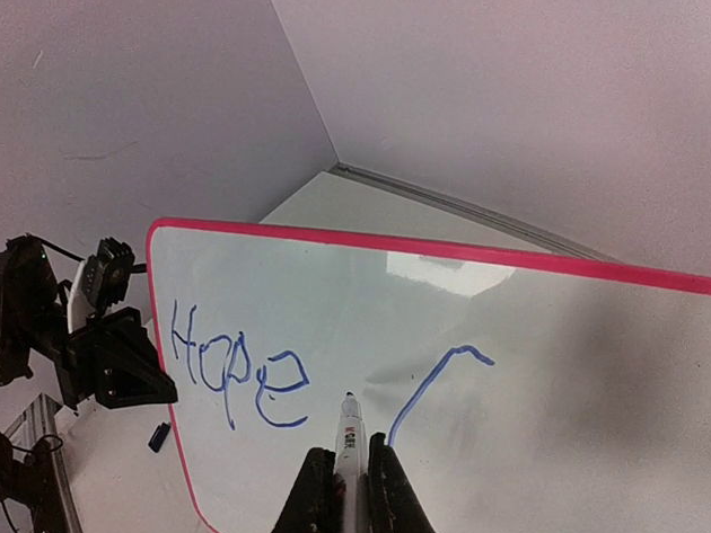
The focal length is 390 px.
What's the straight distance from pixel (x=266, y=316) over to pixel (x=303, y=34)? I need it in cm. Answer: 55.3cm
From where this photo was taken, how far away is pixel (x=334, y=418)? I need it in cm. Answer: 18.7cm
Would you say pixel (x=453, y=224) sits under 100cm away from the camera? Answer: yes
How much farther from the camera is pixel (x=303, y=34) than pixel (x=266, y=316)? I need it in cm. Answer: 36.6cm
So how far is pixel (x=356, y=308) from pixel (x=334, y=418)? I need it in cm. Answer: 6.3cm
